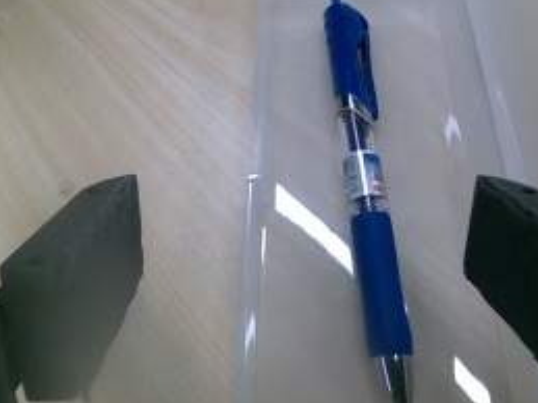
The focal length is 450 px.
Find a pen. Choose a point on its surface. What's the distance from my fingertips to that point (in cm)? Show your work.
Where the fingertips would meet: pixel (300, 200), depth ≈ 11.2 cm
Pen: pixel (387, 325), depth ≈ 11.6 cm
Forward = object depth - fingertip depth = 11.6 - 11.2 = 0.4 cm
Right of the fingertips ≈ 2.3 cm
Down from the fingertips ≈ 3.2 cm
Total distance = √(forward² + right² + down²) = √(0.4² + 2.3² + 3.2²) = 4.0 cm
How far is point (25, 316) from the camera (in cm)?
6.4
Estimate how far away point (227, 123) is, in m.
0.166
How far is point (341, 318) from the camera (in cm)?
12.9
